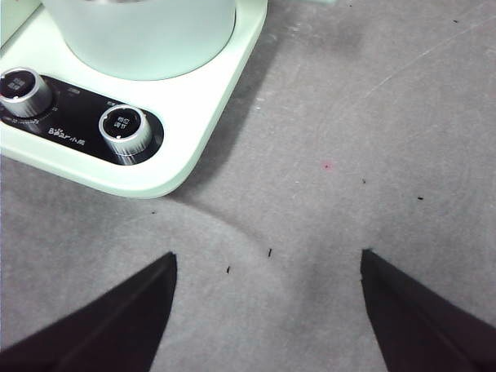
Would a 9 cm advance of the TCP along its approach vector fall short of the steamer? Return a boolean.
true
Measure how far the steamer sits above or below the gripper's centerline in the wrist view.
In gripper coordinates, the vertical delta from the gripper's pointing axis to the steamer is 7.3 cm up.
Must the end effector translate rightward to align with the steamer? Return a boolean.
false
